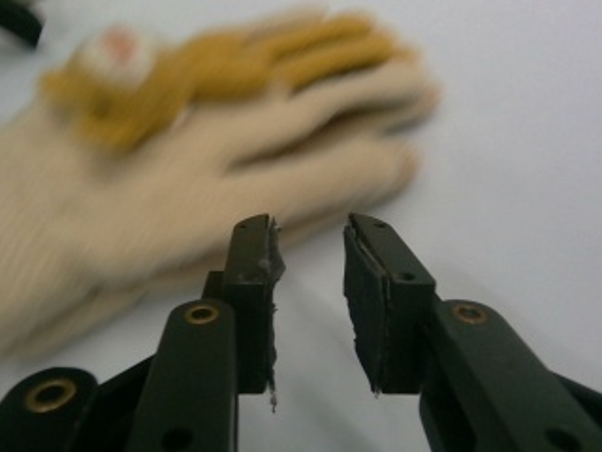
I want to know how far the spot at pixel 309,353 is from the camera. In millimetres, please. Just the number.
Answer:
142
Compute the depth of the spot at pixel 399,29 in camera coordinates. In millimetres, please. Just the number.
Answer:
224
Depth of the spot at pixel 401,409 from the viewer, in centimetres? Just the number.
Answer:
13.1
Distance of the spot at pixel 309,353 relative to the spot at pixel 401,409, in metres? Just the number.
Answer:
0.034
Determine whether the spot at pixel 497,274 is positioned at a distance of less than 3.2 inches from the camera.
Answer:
no
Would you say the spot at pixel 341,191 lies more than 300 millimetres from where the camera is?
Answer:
no
